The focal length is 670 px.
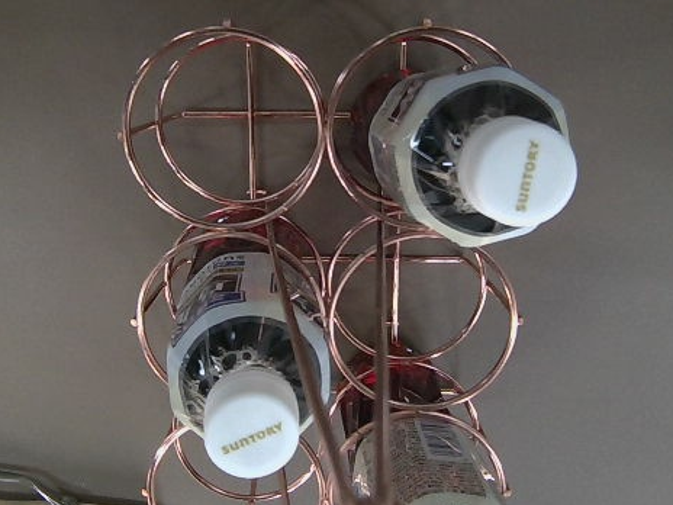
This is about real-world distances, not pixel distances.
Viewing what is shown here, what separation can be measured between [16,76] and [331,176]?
193 mm

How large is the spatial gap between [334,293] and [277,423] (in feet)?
0.694

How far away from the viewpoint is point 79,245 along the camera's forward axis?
1.356ft

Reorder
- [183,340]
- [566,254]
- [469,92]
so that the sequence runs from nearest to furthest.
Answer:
[469,92], [183,340], [566,254]

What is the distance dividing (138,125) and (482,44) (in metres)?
0.203

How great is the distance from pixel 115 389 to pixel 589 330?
0.998 ft

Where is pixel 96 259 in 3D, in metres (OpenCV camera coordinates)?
(-0.149, 0.004, 0.415)

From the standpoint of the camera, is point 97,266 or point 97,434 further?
point 97,434

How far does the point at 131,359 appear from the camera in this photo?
43.2 cm

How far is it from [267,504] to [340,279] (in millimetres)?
166

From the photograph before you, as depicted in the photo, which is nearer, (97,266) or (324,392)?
(324,392)

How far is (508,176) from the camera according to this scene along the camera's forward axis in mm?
200

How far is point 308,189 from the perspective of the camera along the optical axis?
404mm

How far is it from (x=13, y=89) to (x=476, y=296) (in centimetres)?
30.4

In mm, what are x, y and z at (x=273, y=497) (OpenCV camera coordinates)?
(-42, 162, 450)

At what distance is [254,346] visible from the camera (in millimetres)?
242

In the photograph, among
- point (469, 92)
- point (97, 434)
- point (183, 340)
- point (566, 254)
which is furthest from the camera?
point (97, 434)

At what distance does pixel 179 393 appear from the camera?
25.1 cm

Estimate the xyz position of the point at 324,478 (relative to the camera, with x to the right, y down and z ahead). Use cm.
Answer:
(-0.8, 14.4, 43.5)

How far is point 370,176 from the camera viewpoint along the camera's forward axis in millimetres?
397

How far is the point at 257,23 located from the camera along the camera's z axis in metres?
0.380

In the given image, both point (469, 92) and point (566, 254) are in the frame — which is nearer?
point (469, 92)

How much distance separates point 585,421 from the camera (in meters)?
0.442
